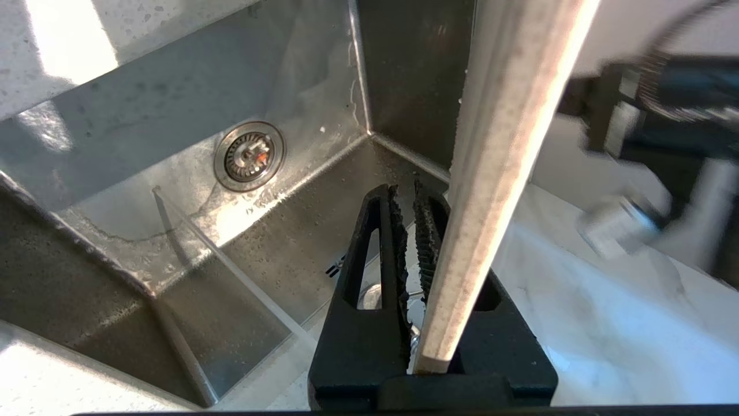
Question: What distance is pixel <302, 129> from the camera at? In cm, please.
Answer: It's 60.7 cm away.

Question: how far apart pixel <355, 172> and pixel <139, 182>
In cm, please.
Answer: About 34.4 cm apart.

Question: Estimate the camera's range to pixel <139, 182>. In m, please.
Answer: It's about 0.457 m away.

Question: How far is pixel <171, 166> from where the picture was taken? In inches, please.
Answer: That's 18.9 in.

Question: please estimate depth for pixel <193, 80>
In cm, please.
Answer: The depth is 44.2 cm.

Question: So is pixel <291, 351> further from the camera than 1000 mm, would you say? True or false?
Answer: False.

